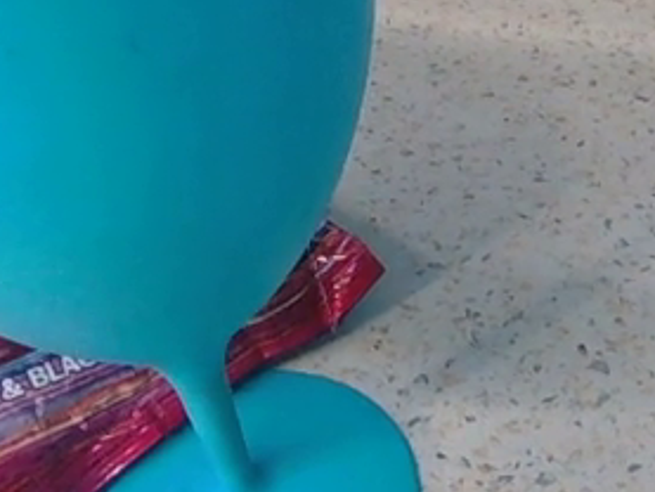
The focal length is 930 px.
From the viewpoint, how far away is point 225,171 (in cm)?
10.2

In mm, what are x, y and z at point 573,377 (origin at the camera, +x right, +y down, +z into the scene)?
(59, 32, 216)

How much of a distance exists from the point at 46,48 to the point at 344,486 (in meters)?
0.14

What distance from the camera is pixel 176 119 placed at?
0.09 meters

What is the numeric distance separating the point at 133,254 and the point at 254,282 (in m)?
0.02

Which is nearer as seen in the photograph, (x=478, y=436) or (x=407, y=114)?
(x=478, y=436)

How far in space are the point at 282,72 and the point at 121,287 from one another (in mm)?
32

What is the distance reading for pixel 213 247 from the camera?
11.0 cm

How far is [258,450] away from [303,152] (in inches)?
4.50

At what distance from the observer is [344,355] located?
9.12 inches

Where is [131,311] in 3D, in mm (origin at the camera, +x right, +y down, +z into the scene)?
(-23, 8, 117)

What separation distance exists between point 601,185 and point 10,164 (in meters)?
0.21

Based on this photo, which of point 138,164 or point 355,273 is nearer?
point 138,164

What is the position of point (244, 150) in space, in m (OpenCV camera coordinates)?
(-0.008, -0.010, 0.102)

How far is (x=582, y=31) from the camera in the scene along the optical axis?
1.092 feet

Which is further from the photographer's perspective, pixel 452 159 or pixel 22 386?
pixel 452 159

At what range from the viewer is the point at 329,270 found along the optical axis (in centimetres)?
22.9

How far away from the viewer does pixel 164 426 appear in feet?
0.68

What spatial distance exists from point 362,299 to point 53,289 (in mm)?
142

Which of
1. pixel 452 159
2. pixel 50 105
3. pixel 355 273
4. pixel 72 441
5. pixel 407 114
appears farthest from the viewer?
pixel 407 114

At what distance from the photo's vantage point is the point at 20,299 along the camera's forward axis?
112 mm

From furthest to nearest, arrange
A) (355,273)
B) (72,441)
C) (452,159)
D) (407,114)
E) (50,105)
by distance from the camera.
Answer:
1. (407,114)
2. (452,159)
3. (355,273)
4. (72,441)
5. (50,105)

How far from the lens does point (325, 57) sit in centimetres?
10.4
